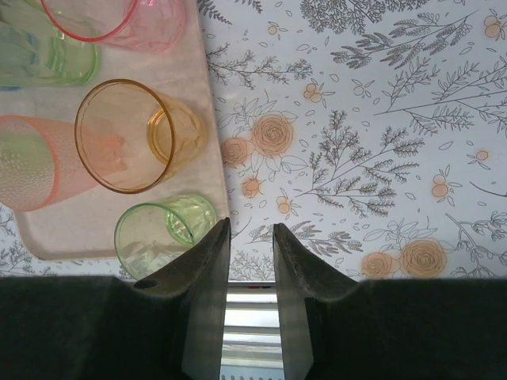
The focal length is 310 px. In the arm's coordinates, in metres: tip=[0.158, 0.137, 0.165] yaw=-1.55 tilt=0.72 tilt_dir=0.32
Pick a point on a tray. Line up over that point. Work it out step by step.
Tray: at (74, 229)
Going straight down, the gripper lands at: (295, 180)
Gap right in the image ≈ -0.255 m
Gap up in the image ≈ -0.067 m
Image right, in the arm's axes = (cos(yaw), sin(yaw)) = (cos(-1.55), sin(-1.55)) = (0.021, -1.000)
Image up, in the arm's axes = (-sin(yaw), cos(yaw)) = (1.000, 0.021)
Move = gap right × image right + gap up × image up = -0.255 × (0.021, -1.000) + (-0.067) × (1.000, 0.021) = (-0.072, 0.254) m
Goal = tip + move = (0.158, 0.137) + (-0.072, 0.254) = (0.086, 0.391) m
Distance to move = √((-0.072)² + 0.254²) = 0.264 m
Already lined up (within 0.02 m)? 0.264 ≥ 0.02, so no
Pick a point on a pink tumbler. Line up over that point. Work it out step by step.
Pink tumbler: at (139, 25)
Going straight down, the gripper lands at: (295, 180)
Gap right in the image ≈ -0.105 m
Gap up in the image ≈ 0.122 m
Image right, in the arm's axes = (cos(yaw), sin(yaw)) = (cos(-1.55), sin(-1.55)) = (0.021, -1.000)
Image up, in the arm's axes = (-sin(yaw), cos(yaw)) = (1.000, 0.021)
Move = gap right × image right + gap up × image up = -0.105 × (0.021, -1.000) + 0.122 × (1.000, 0.021) = (0.120, 0.108) m
Goal = tip + move = (0.158, 0.137) + (0.120, 0.108) = (0.278, 0.245) m
Distance to move = √(0.120² + 0.108²) = 0.161 m
Already lined up (within 0.02 m)? 0.161 ≥ 0.02, so no
